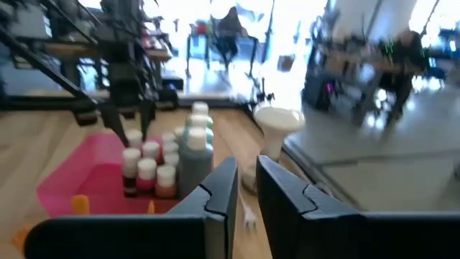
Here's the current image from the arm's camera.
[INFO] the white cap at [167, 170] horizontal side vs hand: left
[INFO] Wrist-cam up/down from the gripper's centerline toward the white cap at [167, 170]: down
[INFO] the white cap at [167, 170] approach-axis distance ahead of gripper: 205 mm
